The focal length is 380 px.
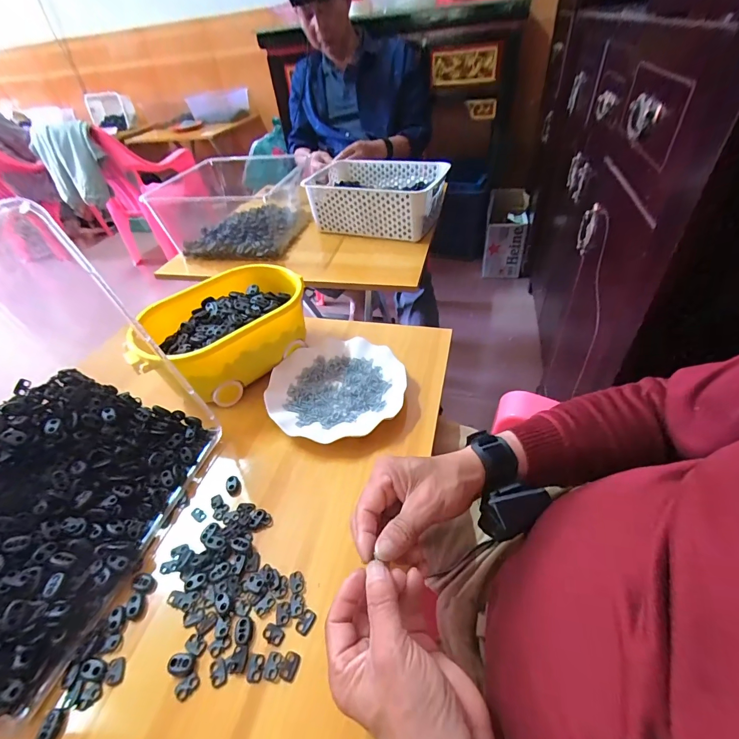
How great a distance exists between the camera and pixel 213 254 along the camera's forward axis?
86.3 centimetres

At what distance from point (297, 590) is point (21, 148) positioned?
268.7cm

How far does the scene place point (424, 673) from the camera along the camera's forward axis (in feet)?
0.759

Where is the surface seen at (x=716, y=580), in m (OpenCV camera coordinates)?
(0.184, 0.112, 0.199)

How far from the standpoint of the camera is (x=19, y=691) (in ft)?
0.965

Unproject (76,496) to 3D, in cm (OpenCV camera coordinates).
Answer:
(-29.8, 12.9, 38.2)

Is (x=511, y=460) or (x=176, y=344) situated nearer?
(x=511, y=460)

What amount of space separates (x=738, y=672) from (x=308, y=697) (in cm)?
27.4

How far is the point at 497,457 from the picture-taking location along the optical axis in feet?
1.137

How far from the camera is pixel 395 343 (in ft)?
2.082

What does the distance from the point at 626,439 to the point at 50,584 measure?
536 mm

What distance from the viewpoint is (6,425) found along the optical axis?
38.2cm

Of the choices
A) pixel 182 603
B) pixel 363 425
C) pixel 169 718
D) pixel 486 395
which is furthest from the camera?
pixel 486 395

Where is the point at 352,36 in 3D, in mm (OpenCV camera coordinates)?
(-59, -1118, 1264)

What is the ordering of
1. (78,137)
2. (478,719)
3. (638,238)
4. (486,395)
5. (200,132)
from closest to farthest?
(478,719) → (638,238) → (486,395) → (78,137) → (200,132)

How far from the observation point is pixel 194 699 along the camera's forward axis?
295 millimetres

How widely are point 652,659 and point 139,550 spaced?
0.414 metres

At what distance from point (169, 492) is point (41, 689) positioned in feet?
0.564

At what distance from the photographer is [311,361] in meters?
0.552

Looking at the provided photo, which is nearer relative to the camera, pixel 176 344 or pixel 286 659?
pixel 286 659

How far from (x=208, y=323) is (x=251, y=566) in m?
0.331

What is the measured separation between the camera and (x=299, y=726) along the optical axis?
0.282 m

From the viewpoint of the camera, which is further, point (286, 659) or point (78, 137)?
point (78, 137)
